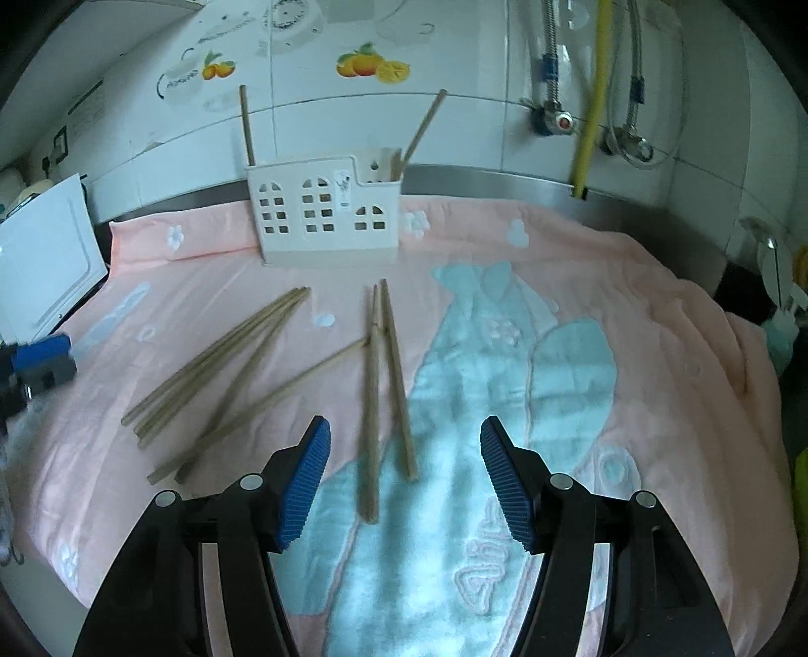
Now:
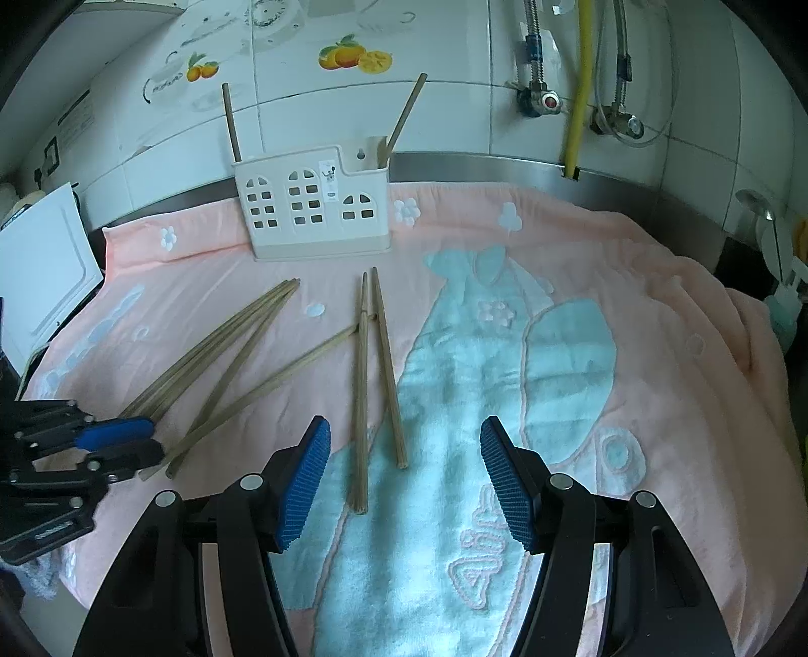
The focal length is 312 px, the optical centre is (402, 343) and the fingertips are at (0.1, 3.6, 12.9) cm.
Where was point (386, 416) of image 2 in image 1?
[397, 429]
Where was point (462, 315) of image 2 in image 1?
[470, 331]
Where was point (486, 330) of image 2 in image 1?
[493, 347]
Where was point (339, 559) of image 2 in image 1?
[350, 567]
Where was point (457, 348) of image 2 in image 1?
[465, 365]
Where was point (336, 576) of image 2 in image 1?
[347, 583]
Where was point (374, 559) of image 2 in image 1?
[384, 567]
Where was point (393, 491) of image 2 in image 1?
[403, 503]
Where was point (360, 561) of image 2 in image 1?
[370, 568]
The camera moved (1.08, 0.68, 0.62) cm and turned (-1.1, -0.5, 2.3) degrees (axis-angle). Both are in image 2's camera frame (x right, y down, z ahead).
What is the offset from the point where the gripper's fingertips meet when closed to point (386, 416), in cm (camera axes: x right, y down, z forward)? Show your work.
Match in image 1: (397, 429)
Lens distortion: small
Without the rotation = (397, 429) rotated by (1.1, 0.5, -2.3) degrees = (403, 423)
Shift in x = 403 - 386 = 17 px
Pixels from centre = 403 - 402 = 1 px
Depth = (focal length · move right - pixels from centre · move ahead) / shift = (312 · 1.08 - 1 · 0.62) / 17 = (336.96 - 0.62) / 17 = 336.34 / 17 = 19.8 cm
Right of the camera = (x - centre x) · depth / focal length = (386 - 402) · 19.8 / 312 = -1.0 cm
Down from the camera = (y - centre y) · depth / focal length = (416 - 343) · 19.8 / 312 = 4.6 cm
Offset = (right, down, depth) - fingertips = (-1.0, 4.6, 19.8) - (0.1, 3.6, 12.9) = (-1.1, 1.0, 6.9) cm
Would closing now pinch that exact spot? no
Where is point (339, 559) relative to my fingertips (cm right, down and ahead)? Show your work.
Match in image 1: (350, 567)
Lens distortion: too large to triangulate
Depth by eye ≈ 12.9 cm
Right of the camera ≈ -3.3 cm
Down from the camera ≈ 11.1 cm
Offset = (right, down, depth) - fingertips = (-3.3, 11.1, 12.9) - (0.1, 3.6, 12.9) = (-3.4, 7.5, 0.0) cm
Would closing now pinch that exact spot? no
